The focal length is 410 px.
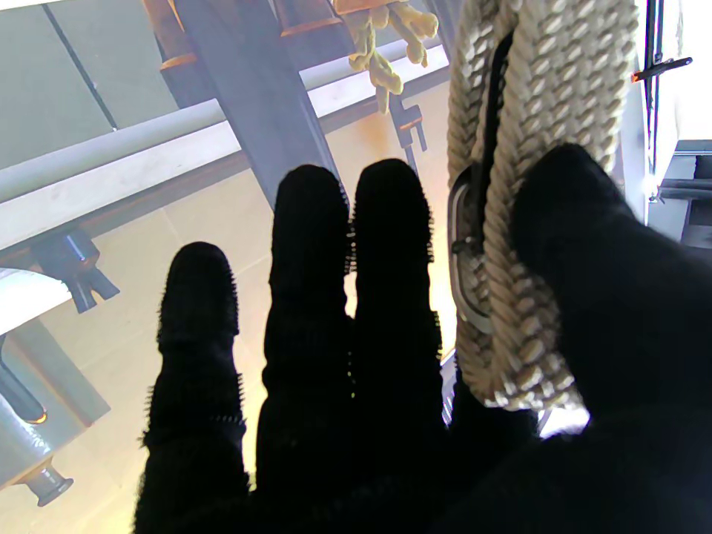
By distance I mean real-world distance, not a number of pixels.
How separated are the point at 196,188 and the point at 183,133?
4.4cm

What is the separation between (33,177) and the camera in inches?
10.94

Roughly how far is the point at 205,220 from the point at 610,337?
0.34 m

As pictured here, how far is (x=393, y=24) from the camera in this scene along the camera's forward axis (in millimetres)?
455

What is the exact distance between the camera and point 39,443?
0.29 metres

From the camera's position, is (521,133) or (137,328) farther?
(137,328)

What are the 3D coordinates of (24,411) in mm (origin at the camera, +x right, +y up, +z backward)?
(-224, -98, -283)

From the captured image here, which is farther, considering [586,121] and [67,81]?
[67,81]

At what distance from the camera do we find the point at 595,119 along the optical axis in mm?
91

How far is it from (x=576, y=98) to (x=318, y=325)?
82 mm

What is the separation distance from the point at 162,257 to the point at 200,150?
0.09 metres

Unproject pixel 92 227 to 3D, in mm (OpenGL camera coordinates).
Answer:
(-189, 29, -299)

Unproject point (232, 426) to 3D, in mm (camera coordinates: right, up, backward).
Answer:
(-31, -40, -103)

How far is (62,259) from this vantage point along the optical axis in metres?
0.29

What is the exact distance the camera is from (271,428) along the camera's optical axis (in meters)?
0.09

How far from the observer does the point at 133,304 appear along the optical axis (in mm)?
319

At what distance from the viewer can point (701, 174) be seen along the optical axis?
11.706 ft

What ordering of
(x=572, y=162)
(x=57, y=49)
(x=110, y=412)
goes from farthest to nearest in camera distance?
(x=110, y=412)
(x=57, y=49)
(x=572, y=162)

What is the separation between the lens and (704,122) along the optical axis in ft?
11.24

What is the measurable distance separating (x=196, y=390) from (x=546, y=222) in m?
0.09

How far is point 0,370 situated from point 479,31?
0.34 m

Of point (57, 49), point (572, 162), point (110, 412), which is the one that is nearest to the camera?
point (572, 162)

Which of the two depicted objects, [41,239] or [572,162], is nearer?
[572,162]
